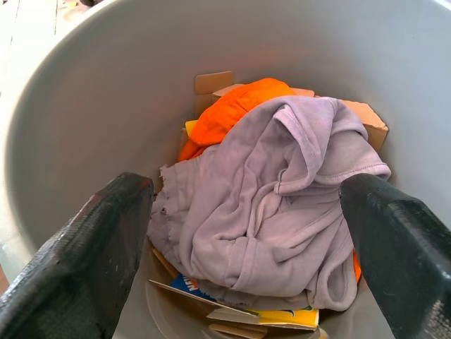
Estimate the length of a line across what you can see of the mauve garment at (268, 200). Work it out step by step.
Physical span ≈ 19.7 cm
Edge pixels: (238, 305), (298, 97)
Span in pixels = √((298 − 238)² + (305 − 97)²) = 216 px
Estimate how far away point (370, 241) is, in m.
0.082
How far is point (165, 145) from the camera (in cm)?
35.4
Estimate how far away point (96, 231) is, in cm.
6.4
